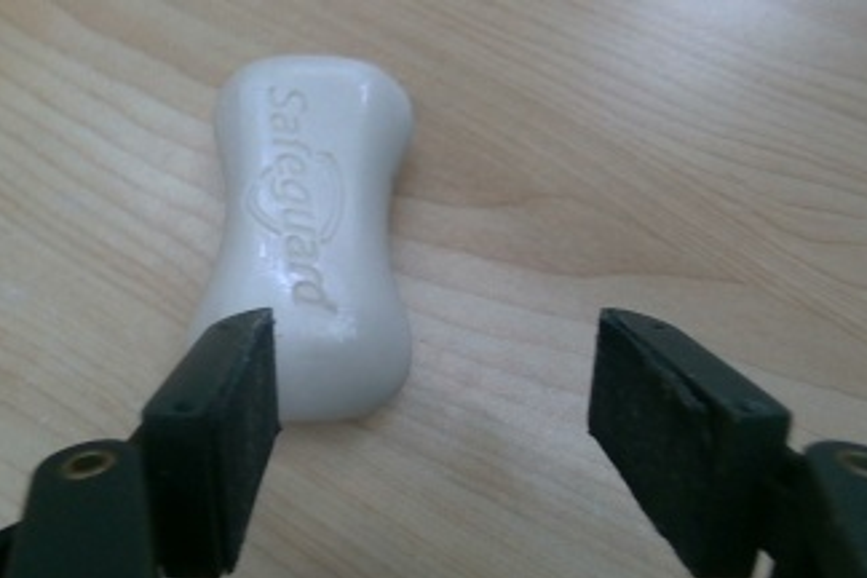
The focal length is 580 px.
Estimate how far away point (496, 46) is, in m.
0.178
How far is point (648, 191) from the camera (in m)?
0.165
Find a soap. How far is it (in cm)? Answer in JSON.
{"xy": [314, 228], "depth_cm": 12.7}
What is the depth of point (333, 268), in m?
0.125
